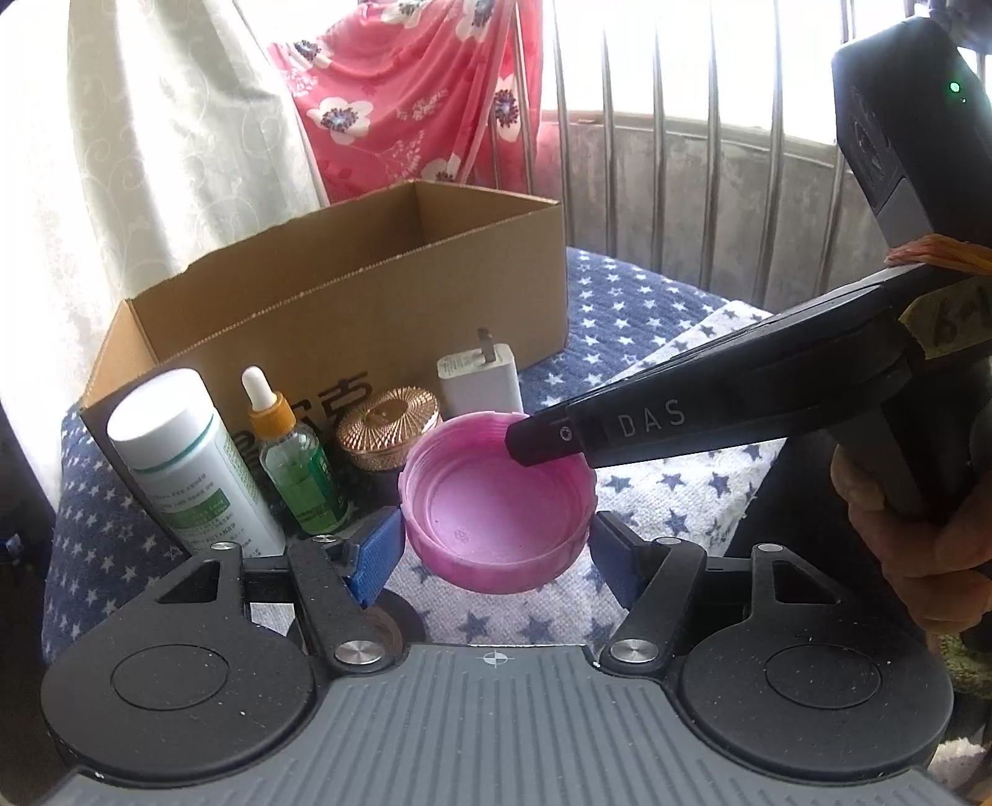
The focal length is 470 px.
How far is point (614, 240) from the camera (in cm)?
118.2
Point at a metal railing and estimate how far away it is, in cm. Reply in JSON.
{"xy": [713, 124], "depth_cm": 78.6}
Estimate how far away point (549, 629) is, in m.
0.175
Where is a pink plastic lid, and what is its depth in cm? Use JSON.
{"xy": [496, 503], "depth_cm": 15.1}
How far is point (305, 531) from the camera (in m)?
0.229
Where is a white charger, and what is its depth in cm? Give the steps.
Position in the image: (480, 379)
Edge pixels: (439, 379), (516, 368)
Size in the image = √((516 − 439)² + (379 − 368)²) = 78 px
True size ≈ 4.1 cm
Depth = focal length × true size ÷ size in the image = 470 × 4.1 ÷ 78 = 24.7 cm
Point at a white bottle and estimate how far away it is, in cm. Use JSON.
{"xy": [186, 459], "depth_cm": 15.5}
